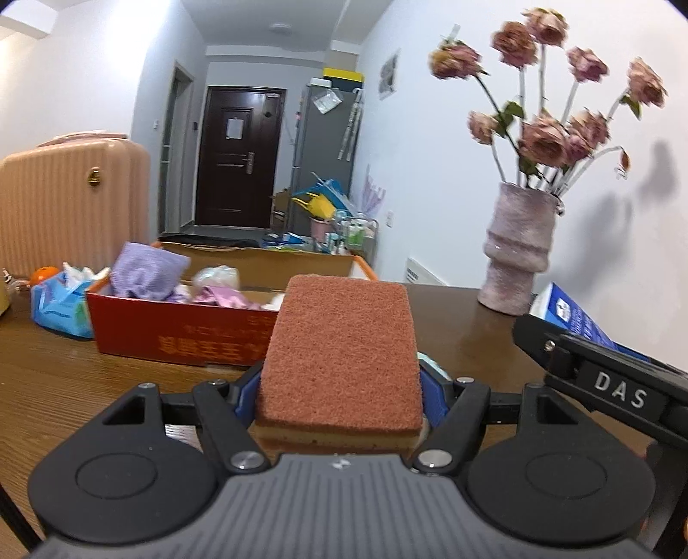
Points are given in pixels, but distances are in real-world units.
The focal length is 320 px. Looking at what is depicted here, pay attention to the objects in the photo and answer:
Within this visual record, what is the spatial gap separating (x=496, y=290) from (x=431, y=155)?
1031 millimetres

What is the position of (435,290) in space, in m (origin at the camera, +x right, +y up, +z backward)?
(0.188, -0.006, -0.634)

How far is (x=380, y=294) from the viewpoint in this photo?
6.52 inches

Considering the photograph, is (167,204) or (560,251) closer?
(560,251)

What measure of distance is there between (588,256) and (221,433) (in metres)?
0.77

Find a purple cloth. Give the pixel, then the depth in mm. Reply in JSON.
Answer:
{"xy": [146, 271], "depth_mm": 313}

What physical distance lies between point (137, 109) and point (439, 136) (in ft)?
7.86

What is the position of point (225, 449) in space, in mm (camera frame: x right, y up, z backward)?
(-26, -37, -62)

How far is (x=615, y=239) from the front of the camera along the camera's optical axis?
481 mm

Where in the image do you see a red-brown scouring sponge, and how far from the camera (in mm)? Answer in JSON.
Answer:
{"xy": [342, 353], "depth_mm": 134}

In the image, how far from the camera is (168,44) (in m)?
2.11

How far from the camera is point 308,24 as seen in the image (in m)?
2.72

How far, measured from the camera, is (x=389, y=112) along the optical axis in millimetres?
1960

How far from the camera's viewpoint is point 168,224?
3426mm

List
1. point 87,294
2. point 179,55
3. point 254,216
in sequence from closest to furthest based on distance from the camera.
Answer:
point 87,294
point 179,55
point 254,216

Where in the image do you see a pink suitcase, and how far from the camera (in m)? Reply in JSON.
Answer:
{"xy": [73, 202], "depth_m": 0.347}

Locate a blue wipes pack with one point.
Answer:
[65,301]

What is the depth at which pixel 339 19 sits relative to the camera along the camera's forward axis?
243.1 centimetres

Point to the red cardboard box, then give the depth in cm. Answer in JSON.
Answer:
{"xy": [181, 336], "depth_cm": 27.9}

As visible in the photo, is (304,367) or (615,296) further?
(615,296)

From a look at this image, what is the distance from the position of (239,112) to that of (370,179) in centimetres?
288.2

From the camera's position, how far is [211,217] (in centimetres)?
446.0
